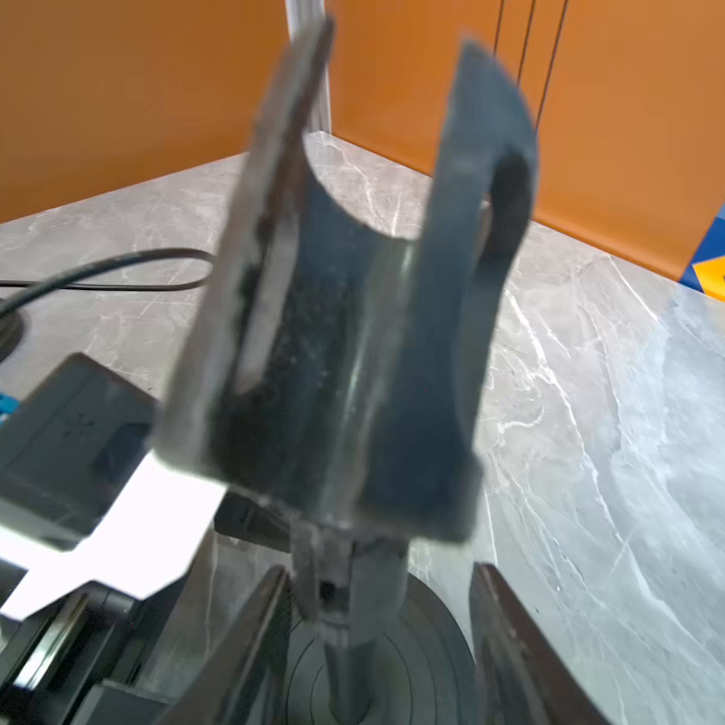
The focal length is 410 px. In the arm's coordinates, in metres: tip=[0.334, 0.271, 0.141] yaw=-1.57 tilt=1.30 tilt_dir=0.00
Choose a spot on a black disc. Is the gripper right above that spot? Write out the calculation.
Black disc: pixel (425, 673)
Spot straight below the gripper: (385, 586)
Offset right in the image ≈ 0.019 m
Offset up in the image ≈ 0.007 m, after correcting for the viewing angle (in raw pixels, the point is below the landing spot)
Image right, in the arm's axes = (cos(yaw), sin(yaw)) = (cos(-1.57), sin(-1.57)) = (0.001, -1.000)
Image up, in the arm's axes = (-sin(yaw), cos(yaw)) = (1.000, 0.001)
Move = offset right · image right + offset up · image up = 0.019 · (0.001, -1.000) + 0.007 · (1.000, 0.001) = (0.007, -0.019) m
Goal = tip + move = (0.334, 0.271) + (0.007, -0.019) = (0.341, 0.252) m
Length of the move = √(0.007² + (-0.019)²) = 0.02025 m
Lined up (within 0.02 m)? 0.02025 ≥ 0.02, so no
